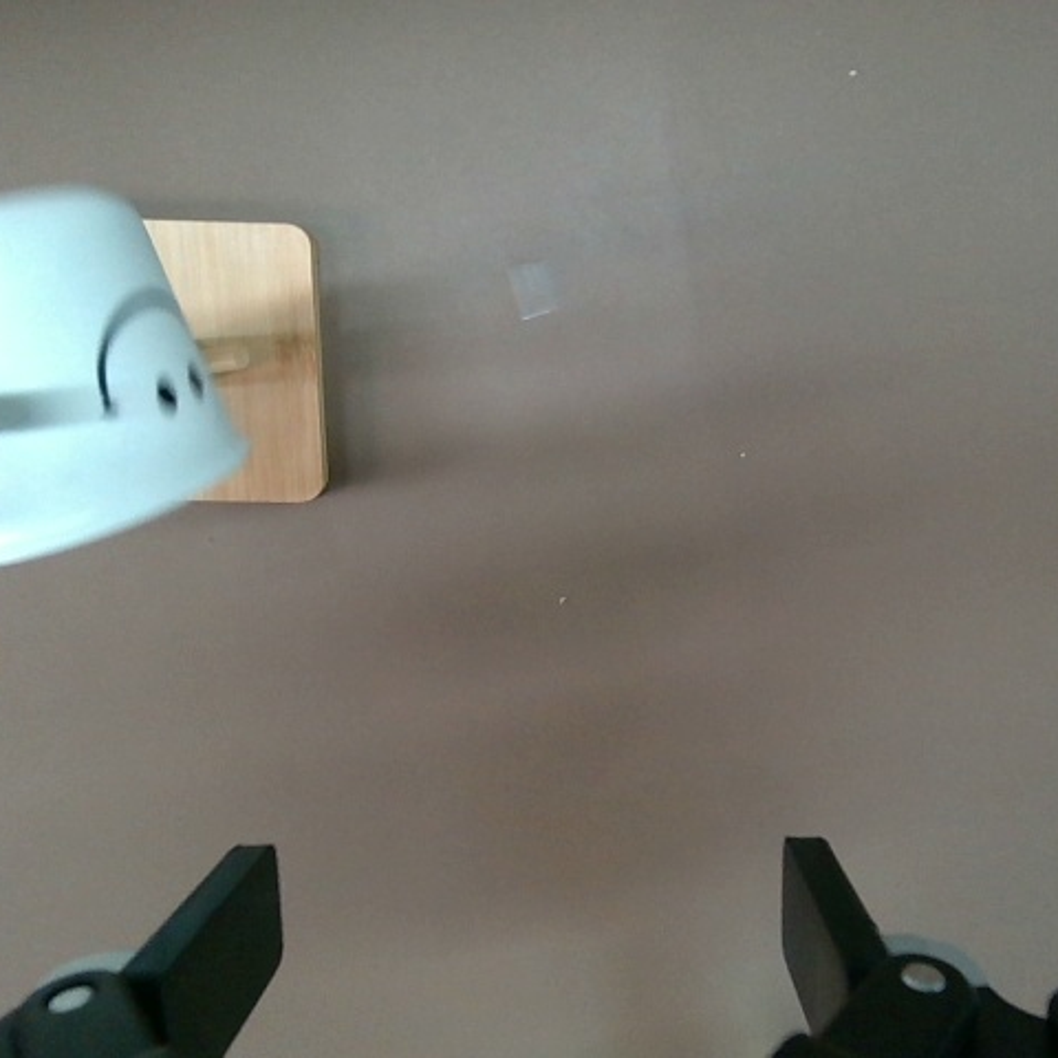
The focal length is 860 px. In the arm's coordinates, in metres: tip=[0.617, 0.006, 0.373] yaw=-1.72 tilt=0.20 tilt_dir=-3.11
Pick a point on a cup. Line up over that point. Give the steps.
Cup: pixel (34, 296)
Where the gripper would land: (551, 469)
Gap right in the picture ≈ -0.120 m
Gap up in the picture ≈ 0.107 m
Picture right, in the arm's axes = (cos(yaw), sin(yaw)) = (cos(-1.72), sin(-1.72)) = (-0.149, -0.989)
Picture up, in the arm's axes = (-sin(yaw), cos(yaw)) = (0.989, -0.149)
Move = gap right × picture right + gap up × picture up = -0.120 × (-0.149, -0.989) + 0.107 × (0.989, -0.149) = (0.124, 0.103) m
Target = tip + move = (0.617, 0.006) + (0.124, 0.103) = (0.741, 0.109) m
Distance to move = √(0.124² + 0.103²) = 0.161 m
Already lined up (within 0.02 m)? 0.161 ≥ 0.02, so no
